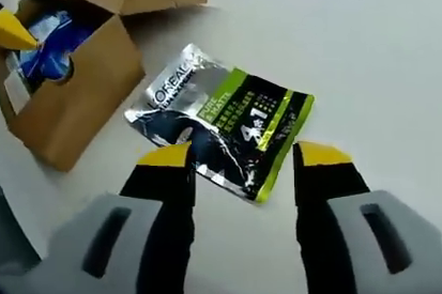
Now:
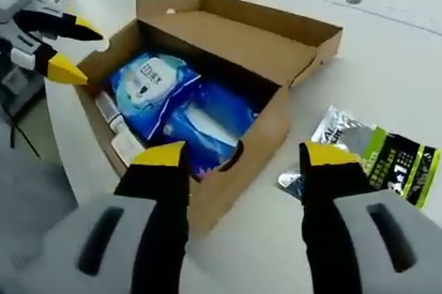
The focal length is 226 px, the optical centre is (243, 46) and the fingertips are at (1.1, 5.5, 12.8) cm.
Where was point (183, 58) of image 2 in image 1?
[68, 10]
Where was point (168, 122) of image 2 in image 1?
[44, 61]
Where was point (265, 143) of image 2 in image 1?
[109, 73]
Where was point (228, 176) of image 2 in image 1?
[67, 96]
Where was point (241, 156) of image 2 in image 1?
[73, 75]
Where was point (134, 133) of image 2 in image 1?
[22, 74]
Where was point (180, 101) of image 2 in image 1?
[56, 44]
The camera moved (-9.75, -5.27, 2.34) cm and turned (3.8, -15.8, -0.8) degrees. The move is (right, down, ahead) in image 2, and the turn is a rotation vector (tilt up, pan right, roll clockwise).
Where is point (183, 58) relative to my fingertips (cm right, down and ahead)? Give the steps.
Same point in image 1: (68, 10)
Lens distortion: too large to triangulate
Depth ≈ 29.7 cm
Right of the camera ≈ -8.1 cm
Down from the camera ≈ 1.6 cm
Offset = (right, down, depth) − fingertips = (-8.1, 1.6, 29.7) − (1.1, 5.5, 12.8) = (-9.2, -3.9, 16.9) cm
Would closing now pinch that exact spot? no
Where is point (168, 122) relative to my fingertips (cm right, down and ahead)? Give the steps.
Same point in image 1: (44, 61)
Lens distortion: too large to triangulate
Depth ≈ 22.2 cm
Right of the camera ≈ -8.0 cm
Down from the camera ≈ 8.1 cm
Offset = (right, down, depth) − fingertips = (-8.0, 8.1, 22.2) − (1.1, 5.5, 12.8) = (-9.1, 2.6, 9.4) cm
Would closing now pinch that exact spot? no
